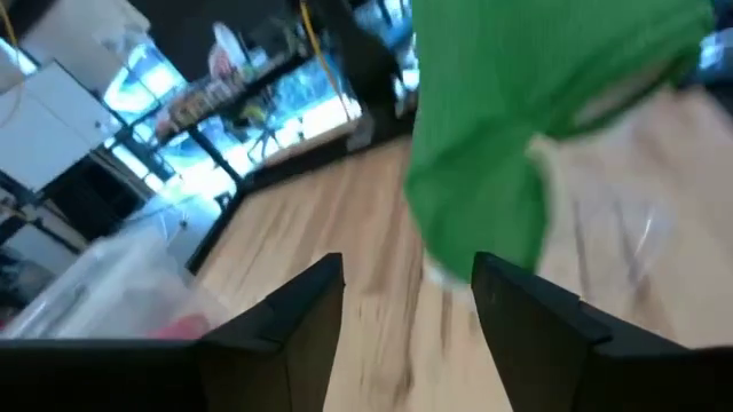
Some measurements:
(1) Is it point 197,73 or point 391,316 that's closer to the camera? Reply in plain English.
Solution: Point 391,316 is closer.
(2) am i right that point 45,234 is further from camera than point 317,195
Solution: yes
(3) Of point 164,97 and point 230,63, which is a longer way from the camera? Reply in plain English.
Solution: Farther: point 164,97
